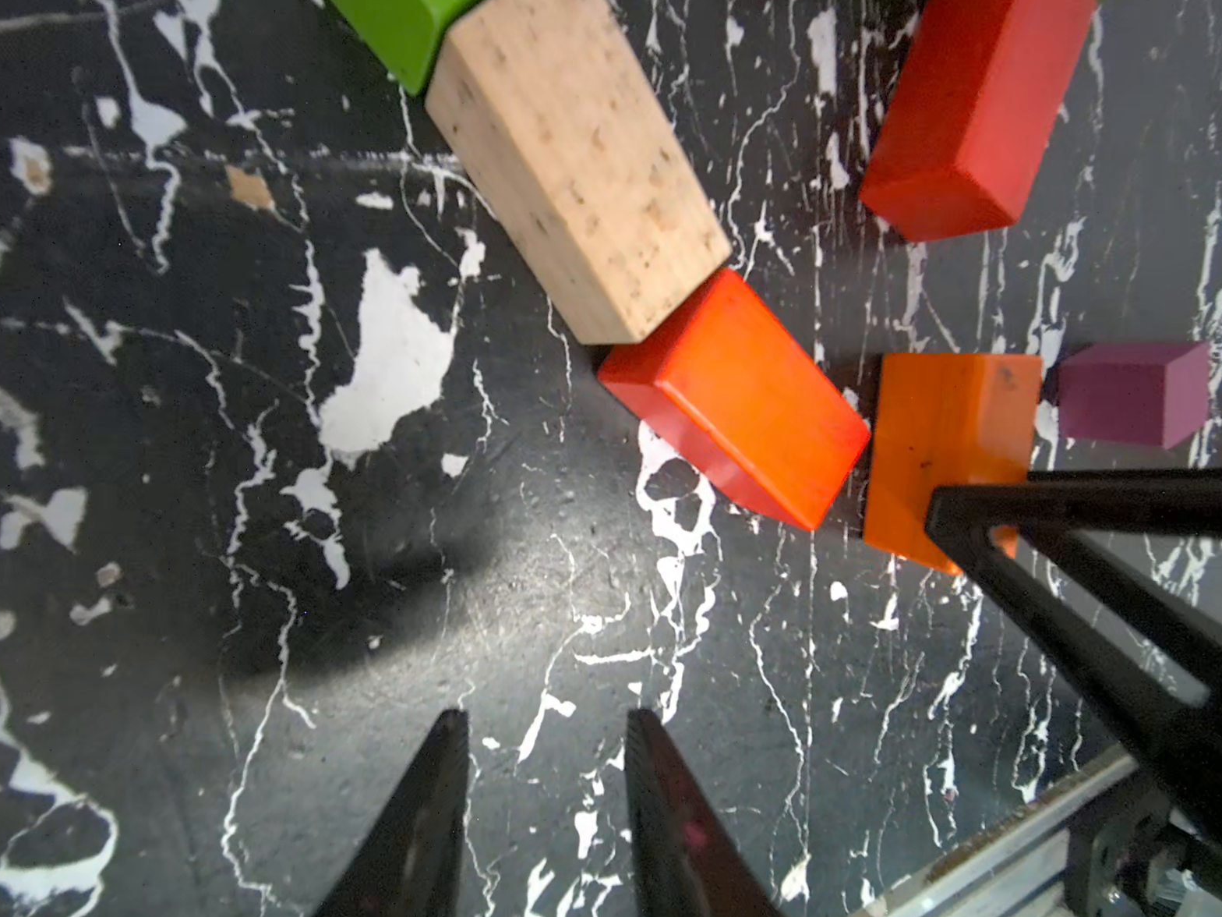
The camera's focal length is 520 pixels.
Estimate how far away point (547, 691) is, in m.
0.140
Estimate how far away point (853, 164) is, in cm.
15.2
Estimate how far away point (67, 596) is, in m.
0.099
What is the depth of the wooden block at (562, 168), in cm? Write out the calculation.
Real span ≈ 3.7 cm
Opposite edges: (495, 213), (659, 106)
Apparent span = √((659 - 495)² + (213 - 106)²) = 196 px
Depth = focal length × real span / apparent span = 520 × 3.7 / 196 = 9.8 cm
